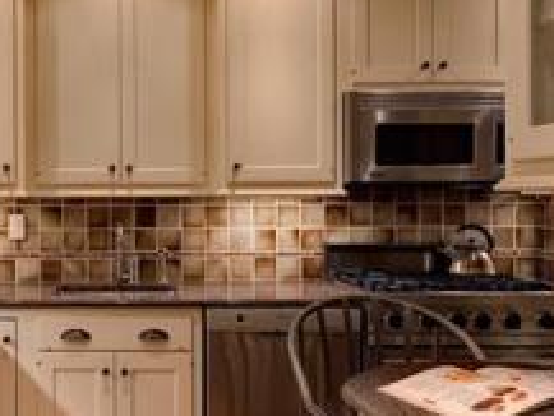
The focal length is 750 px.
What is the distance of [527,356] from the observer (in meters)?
3.07

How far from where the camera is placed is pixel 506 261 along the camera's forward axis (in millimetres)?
3794

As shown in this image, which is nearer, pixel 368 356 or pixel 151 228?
pixel 368 356

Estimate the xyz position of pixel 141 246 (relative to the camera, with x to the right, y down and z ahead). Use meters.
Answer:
(-0.65, 0.18, 3.50)

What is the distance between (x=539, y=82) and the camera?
1494 millimetres

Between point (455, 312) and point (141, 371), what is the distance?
1215 mm

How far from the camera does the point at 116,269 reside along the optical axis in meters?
3.42

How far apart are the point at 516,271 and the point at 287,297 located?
4.24 ft

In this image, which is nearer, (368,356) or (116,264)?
(368,356)

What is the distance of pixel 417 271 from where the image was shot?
3660mm

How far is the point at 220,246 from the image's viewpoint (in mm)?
3564

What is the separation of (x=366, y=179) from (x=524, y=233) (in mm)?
941

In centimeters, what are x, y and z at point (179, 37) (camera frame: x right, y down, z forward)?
(-45, -77, 334)

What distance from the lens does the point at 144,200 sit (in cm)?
350

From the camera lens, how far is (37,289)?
323 centimetres

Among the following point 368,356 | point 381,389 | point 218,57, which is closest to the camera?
point 381,389

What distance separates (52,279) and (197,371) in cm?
92

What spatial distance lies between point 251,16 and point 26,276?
1.57m

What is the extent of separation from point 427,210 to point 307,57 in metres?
0.95

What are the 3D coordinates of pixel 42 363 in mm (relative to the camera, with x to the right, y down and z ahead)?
(-936, 622, 2850)

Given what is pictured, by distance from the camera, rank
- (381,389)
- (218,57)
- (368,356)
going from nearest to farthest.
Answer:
1. (381,389)
2. (368,356)
3. (218,57)

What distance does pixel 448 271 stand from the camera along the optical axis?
11.8 ft

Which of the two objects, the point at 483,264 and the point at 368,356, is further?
the point at 483,264
